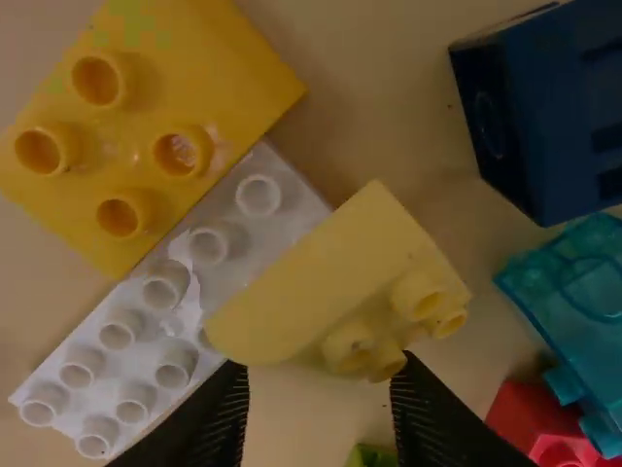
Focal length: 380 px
distance from fingertips to the yellow block at (169, 87): 2.9 inches
